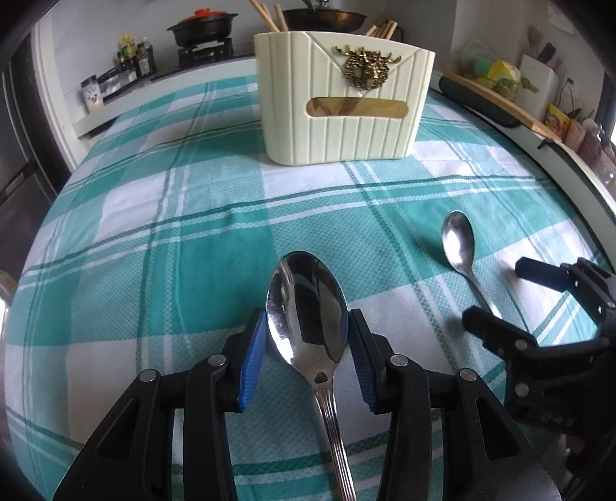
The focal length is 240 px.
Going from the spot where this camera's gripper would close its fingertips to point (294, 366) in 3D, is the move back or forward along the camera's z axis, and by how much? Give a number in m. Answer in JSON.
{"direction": "back", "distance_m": 0.026}

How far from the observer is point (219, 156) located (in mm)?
226

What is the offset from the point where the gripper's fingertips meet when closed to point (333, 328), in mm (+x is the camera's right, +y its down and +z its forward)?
(13, 0, -21)

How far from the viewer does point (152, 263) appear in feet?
0.481

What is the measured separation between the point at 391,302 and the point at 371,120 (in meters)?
0.159

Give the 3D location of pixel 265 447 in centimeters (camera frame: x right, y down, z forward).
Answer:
(-1.9, 9.2, 8.6)

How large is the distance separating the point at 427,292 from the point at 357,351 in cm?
7.2

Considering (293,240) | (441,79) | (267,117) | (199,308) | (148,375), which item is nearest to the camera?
(148,375)

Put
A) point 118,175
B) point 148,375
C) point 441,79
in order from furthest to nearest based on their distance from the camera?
point 441,79
point 118,175
point 148,375

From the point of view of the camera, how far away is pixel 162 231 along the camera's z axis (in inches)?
6.49

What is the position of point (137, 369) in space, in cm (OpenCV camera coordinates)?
(-10.0, 6.7, 10.2)

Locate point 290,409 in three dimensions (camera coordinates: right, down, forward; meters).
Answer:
(-0.007, 0.075, 0.098)

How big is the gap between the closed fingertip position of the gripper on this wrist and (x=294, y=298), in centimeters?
2.3

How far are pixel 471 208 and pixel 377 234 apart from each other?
11.5 centimetres

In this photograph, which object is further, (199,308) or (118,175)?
(118,175)

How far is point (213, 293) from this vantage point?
135mm

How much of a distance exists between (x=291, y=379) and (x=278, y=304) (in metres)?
0.039

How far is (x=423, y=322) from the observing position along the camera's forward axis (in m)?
0.123

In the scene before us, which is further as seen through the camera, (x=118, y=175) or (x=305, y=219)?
(x=118, y=175)

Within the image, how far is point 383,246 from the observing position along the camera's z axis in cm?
15.6

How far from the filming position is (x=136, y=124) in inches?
13.48

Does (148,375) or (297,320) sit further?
(297,320)

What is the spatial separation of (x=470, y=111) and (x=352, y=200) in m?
0.539

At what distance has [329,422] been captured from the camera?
9.1 centimetres

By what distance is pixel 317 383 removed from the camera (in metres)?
0.101

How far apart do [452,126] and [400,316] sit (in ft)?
1.249

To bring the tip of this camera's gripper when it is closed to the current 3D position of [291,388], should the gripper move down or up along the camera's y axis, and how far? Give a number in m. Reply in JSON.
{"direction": "down", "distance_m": 0.031}
